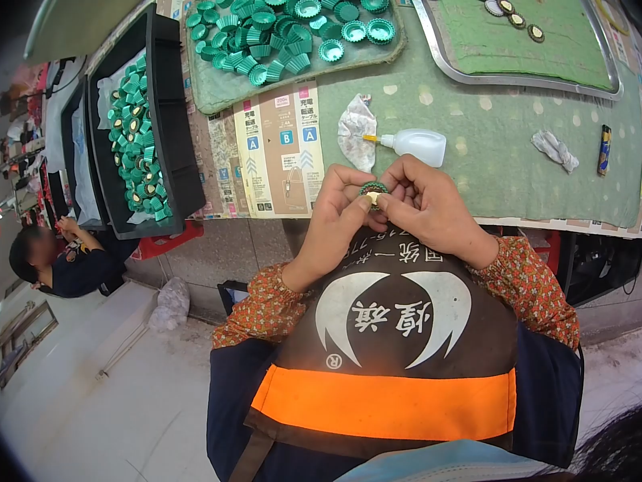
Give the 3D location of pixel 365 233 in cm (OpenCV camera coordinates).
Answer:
(6.0, -1.0, 33.0)

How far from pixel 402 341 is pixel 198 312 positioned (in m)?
2.091

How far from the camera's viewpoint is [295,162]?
0.344 meters

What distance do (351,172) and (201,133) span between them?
294mm

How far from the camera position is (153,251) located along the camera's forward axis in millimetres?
1169

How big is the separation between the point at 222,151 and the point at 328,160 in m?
0.191

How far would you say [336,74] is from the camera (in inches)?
10.65

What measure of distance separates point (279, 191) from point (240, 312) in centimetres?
19.6

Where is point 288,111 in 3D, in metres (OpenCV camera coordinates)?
(-0.048, -0.182, 0.314)

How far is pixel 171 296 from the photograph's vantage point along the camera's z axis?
68.19 inches

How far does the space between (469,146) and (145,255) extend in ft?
4.865

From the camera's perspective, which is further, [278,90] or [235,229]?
[235,229]

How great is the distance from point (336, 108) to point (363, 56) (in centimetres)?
8.1

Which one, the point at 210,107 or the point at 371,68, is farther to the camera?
the point at 210,107

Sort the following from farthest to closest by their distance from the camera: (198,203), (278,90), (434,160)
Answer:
(198,203)
(278,90)
(434,160)

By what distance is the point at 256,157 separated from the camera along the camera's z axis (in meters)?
0.361

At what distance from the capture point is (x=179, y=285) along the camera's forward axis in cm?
182.7

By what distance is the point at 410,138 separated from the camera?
260 mm

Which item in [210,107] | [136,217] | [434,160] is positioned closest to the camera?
[434,160]

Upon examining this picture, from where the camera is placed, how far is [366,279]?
0.269 meters

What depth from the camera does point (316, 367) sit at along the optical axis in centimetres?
21.3

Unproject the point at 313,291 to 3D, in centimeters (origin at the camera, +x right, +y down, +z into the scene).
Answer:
(-1.0, 6.9, 33.8)

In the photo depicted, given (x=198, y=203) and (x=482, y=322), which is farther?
(x=198, y=203)
